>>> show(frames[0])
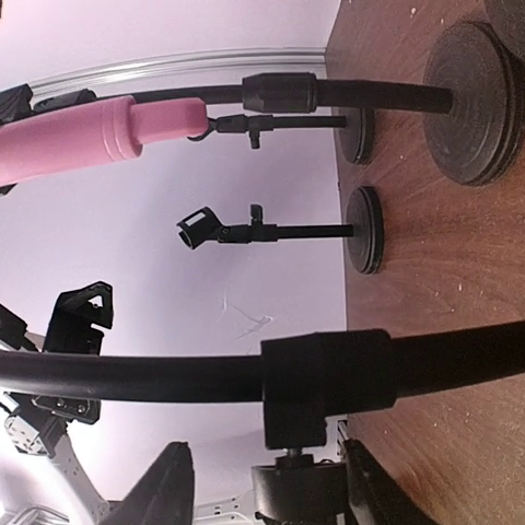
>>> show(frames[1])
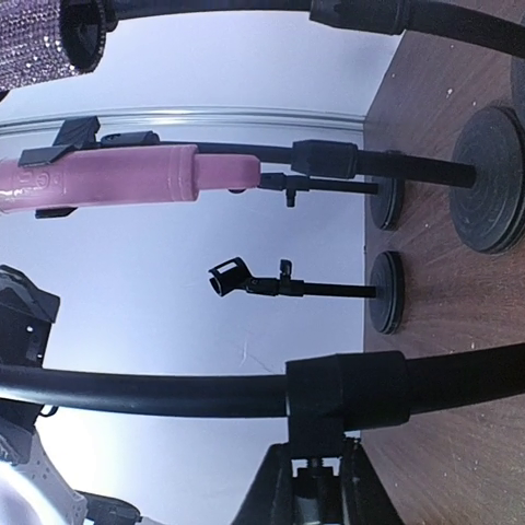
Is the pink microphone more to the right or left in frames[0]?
left
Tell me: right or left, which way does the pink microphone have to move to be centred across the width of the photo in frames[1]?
right
